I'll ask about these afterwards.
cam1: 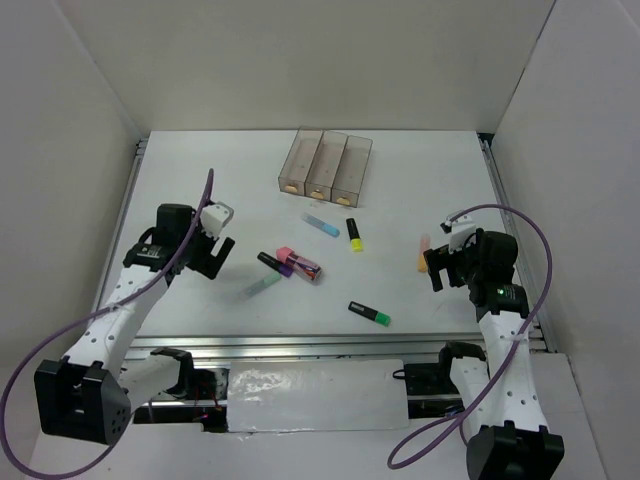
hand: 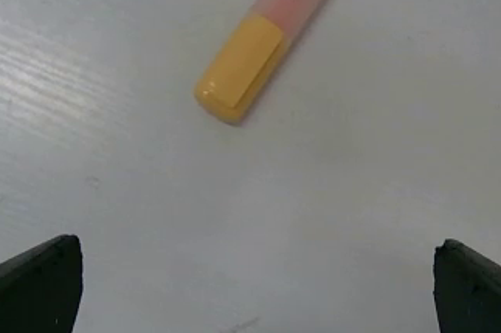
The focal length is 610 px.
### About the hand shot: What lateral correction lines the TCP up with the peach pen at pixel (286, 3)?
To line the gripper up with the peach pen at pixel (286, 3), it needs to move 0.8 centimetres right.

